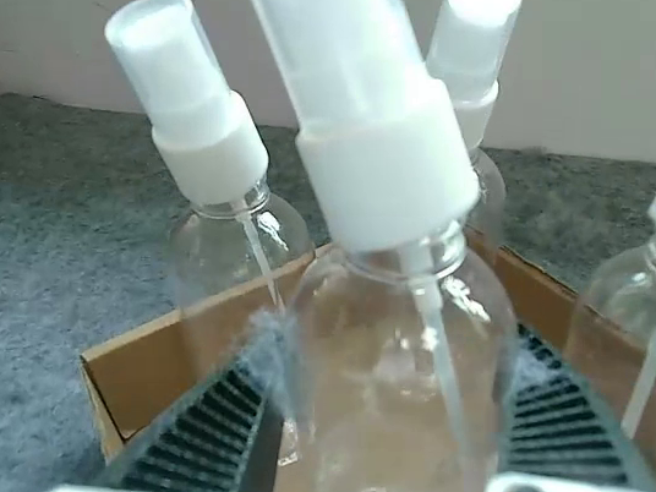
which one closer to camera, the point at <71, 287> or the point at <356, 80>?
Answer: point at <356, 80>
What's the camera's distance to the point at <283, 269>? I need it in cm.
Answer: 15.3
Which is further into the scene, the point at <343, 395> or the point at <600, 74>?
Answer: point at <600, 74>
